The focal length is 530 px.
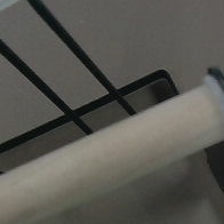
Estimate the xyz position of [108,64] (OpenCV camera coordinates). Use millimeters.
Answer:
(-2, -27, 315)

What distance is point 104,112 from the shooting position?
0.308 m

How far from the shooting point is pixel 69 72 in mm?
317

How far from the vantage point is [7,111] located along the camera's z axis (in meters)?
0.318

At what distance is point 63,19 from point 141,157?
215mm

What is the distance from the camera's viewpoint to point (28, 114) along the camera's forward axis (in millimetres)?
316

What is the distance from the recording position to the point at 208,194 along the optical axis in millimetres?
290

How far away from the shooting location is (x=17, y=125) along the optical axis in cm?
31.5

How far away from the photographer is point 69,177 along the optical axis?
122mm

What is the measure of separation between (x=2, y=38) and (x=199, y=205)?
15.0 cm

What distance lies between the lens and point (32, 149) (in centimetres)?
31.0

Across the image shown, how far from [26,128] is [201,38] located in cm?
11.3

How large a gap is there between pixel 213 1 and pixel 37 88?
0.113m

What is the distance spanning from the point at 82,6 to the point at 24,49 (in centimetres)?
4.2

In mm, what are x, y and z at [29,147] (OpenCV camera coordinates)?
(-47, 20, 311)

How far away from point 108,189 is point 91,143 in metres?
0.011

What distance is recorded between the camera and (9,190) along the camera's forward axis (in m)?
0.122

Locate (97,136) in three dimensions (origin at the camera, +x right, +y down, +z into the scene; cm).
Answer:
(-0.3, 0.6, 12.5)
